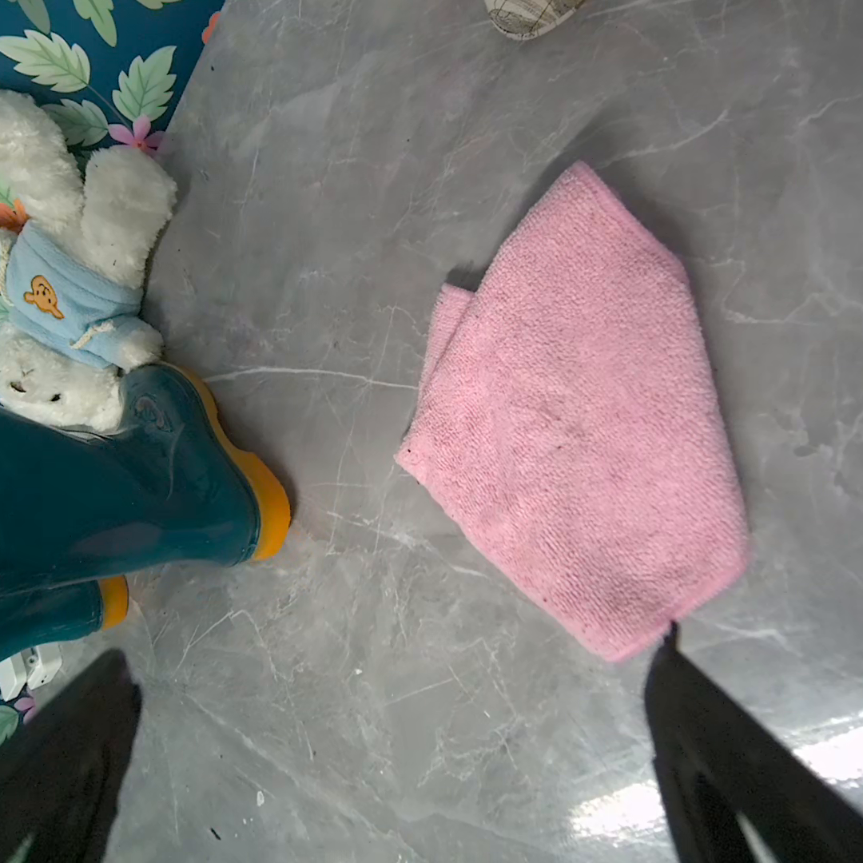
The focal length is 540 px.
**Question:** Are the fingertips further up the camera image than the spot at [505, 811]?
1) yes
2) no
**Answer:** 1

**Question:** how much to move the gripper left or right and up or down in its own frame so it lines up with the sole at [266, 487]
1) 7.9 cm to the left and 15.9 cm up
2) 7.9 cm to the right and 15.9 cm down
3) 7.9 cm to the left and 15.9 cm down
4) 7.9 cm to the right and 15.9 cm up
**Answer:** 3

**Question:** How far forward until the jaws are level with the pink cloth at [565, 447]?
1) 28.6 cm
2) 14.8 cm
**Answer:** 2

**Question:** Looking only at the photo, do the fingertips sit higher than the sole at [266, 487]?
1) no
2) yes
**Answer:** 1

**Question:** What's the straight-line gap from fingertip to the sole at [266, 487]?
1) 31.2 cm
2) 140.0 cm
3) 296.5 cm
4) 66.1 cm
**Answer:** 1

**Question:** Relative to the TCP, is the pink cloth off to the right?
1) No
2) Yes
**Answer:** 2

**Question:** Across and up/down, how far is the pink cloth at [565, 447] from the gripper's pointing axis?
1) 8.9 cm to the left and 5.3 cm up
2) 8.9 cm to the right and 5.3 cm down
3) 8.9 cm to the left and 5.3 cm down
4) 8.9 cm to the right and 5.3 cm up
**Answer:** 2

